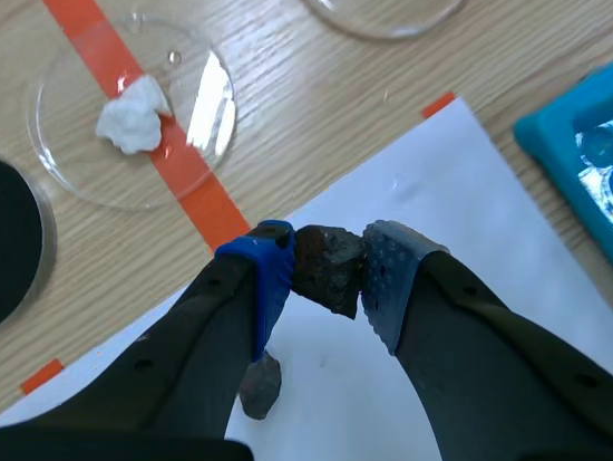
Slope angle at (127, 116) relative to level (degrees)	12 deg
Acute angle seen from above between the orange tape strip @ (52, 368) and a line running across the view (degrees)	38 deg
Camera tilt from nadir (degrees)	8 deg
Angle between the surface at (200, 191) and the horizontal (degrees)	1 deg
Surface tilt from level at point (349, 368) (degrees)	0 deg
